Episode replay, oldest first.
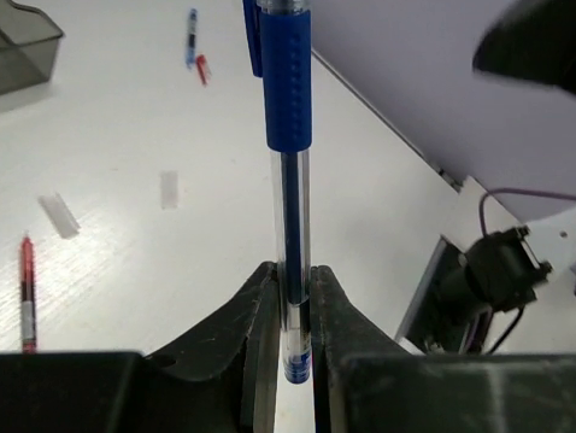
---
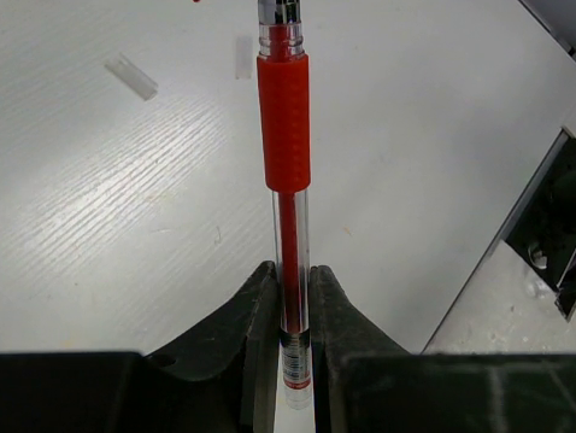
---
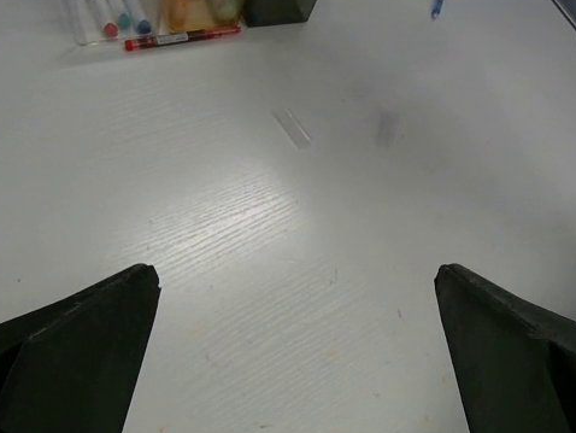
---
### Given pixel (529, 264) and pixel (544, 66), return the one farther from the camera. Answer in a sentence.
Pixel (544, 66) is the more distant one.

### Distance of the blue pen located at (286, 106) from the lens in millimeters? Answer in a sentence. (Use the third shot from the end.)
It's roughly 99 millimeters from the lens.

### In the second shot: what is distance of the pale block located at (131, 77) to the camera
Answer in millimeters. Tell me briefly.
Around 395 millimeters.

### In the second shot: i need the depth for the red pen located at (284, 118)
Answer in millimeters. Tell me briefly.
About 101 millimeters.

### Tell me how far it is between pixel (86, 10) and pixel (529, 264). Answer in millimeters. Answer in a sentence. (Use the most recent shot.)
The distance is about 499 millimeters.

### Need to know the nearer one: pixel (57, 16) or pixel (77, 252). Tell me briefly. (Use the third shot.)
Should be pixel (77, 252).

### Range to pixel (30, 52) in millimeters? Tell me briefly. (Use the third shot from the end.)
Approximately 443 millimeters.

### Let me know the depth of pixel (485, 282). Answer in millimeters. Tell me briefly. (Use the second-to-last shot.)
Maybe 451 millimeters.

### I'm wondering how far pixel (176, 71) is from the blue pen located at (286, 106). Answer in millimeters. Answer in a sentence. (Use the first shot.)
I get 544 millimeters.

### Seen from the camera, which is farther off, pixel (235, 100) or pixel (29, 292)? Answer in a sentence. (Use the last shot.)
Pixel (235, 100) lies farther out.

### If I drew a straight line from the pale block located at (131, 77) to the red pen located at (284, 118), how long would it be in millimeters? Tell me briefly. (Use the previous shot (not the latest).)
Roughly 334 millimeters.

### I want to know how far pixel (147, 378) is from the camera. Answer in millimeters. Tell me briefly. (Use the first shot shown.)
Approximately 42 millimeters.

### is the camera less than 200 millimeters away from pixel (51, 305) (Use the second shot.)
no

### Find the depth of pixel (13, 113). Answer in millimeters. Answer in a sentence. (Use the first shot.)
Its depth is about 461 millimeters.

